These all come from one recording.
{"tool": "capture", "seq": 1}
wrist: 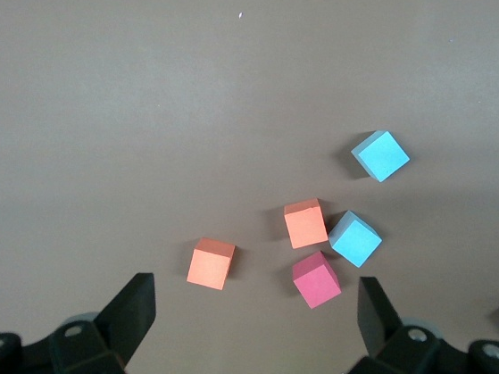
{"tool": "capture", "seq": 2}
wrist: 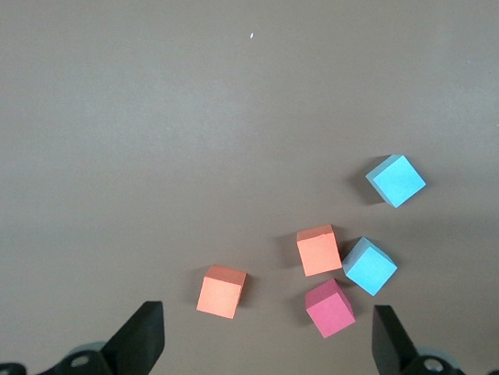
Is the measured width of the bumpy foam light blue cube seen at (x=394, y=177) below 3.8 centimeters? No.
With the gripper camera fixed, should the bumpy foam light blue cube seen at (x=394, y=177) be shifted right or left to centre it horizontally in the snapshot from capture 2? Left.
